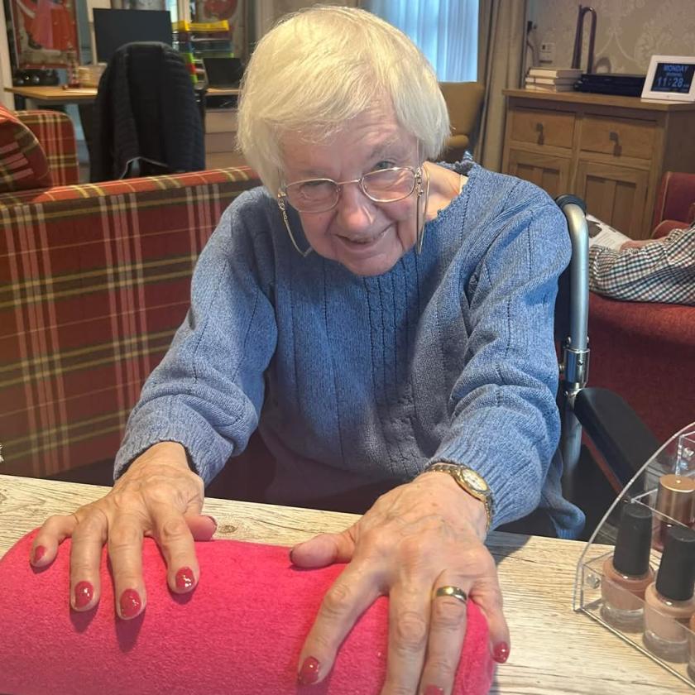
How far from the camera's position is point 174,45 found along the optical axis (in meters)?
5.32

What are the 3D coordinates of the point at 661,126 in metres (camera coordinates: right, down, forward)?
(1.52, -1.07, 3.85)

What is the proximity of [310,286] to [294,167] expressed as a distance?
0.23 m

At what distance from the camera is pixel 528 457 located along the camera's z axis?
32.2 inches

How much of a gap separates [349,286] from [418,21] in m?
4.83

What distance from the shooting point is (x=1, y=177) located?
1.69m

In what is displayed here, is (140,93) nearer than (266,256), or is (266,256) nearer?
(266,256)

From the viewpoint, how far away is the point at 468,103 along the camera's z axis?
5055mm

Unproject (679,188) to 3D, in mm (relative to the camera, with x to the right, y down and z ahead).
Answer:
(1434, -687, 3426)

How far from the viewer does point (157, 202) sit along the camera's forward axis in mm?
1912

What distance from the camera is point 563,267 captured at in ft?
3.52

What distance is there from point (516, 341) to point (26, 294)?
1271 millimetres

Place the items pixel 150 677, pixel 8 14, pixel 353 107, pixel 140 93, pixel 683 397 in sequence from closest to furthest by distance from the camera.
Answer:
pixel 150 677 < pixel 353 107 < pixel 683 397 < pixel 140 93 < pixel 8 14

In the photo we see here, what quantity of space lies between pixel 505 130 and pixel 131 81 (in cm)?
221

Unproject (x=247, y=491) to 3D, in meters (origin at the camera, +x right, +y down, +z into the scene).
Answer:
(-0.17, 0.24, 1.33)

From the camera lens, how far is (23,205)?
5.65 ft

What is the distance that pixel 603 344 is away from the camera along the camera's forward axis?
2.15 meters

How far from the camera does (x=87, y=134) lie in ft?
15.3

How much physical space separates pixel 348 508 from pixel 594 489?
39 cm

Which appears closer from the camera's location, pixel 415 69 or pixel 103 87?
pixel 415 69

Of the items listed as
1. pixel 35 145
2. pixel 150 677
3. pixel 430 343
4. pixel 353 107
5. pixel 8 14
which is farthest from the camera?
pixel 8 14

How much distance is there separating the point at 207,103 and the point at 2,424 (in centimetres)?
394

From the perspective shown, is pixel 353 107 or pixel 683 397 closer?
pixel 353 107
